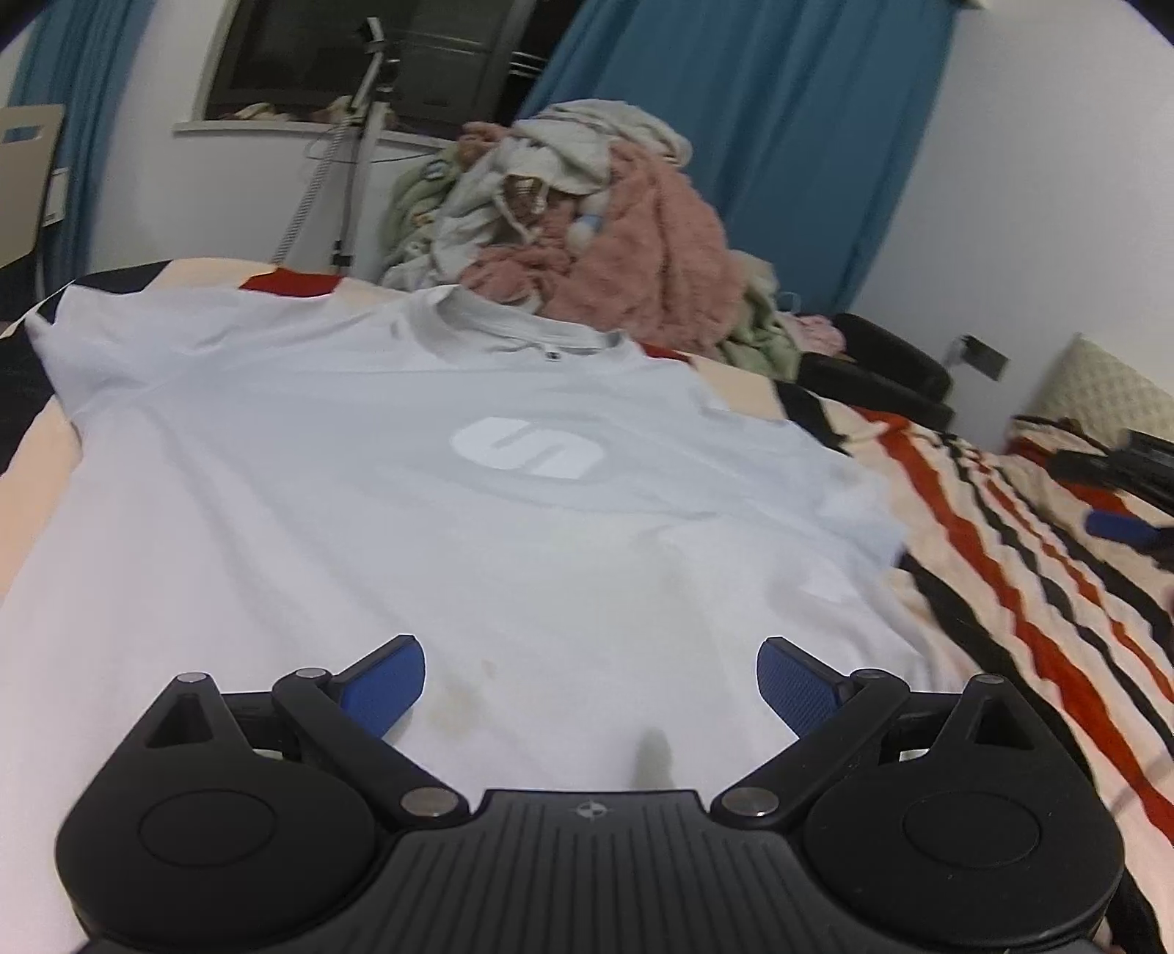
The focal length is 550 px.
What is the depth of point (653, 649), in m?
0.24
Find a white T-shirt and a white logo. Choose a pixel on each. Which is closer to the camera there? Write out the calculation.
White T-shirt: pixel (299, 481), depth ~ 25.4 cm
White logo: pixel (495, 442), depth ~ 33.2 cm
Depths: 25.4 < 33.2
Answer: white T-shirt
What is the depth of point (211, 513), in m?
0.21
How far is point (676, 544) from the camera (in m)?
0.31
